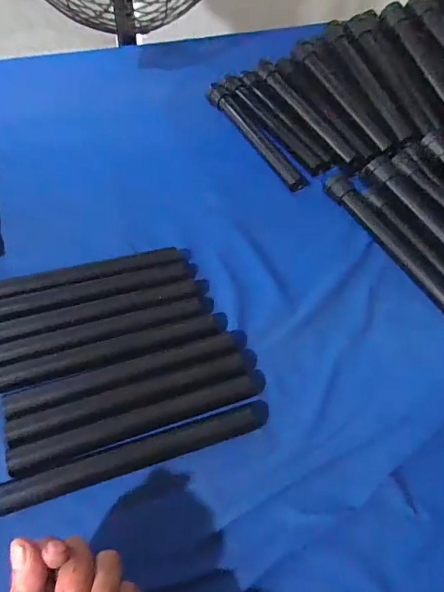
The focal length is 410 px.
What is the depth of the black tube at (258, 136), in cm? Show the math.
Endpoints: (210, 88), (301, 188)
True size: about 20.5 cm
Size in the image = sqrt((301 - 210)^2 + (188 - 88)^2) = 135 px
Distance from the camera = focal length * true size / size in the image = 410 * 20.5 / 135 = 62.3 cm
